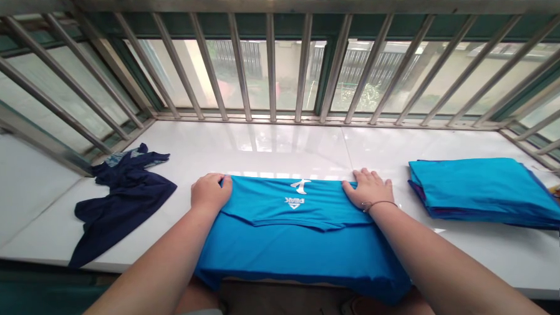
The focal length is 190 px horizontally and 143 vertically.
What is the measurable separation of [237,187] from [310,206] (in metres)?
0.207

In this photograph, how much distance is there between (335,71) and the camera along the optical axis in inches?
25.72

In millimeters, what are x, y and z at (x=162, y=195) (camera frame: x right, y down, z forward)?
(-308, 133, 499)

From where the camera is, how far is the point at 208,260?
37.6 centimetres

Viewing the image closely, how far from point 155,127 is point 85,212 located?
52.0 cm

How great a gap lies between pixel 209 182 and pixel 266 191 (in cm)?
15.1

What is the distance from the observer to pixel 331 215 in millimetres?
456

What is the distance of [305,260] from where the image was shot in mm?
375

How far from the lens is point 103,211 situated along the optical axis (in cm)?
45.7

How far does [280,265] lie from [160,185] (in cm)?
39.8

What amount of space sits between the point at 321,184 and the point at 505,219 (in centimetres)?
42.3

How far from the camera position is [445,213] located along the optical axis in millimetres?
430

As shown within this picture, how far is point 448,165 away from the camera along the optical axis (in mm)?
546

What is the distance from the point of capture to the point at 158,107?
34.59 inches

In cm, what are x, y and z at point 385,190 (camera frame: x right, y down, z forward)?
(27.1, 11.4, 48.3)

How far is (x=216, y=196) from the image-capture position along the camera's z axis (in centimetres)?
45.0

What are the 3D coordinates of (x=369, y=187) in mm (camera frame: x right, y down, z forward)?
(229, 101, 485)

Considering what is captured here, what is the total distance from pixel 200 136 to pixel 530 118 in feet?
4.290
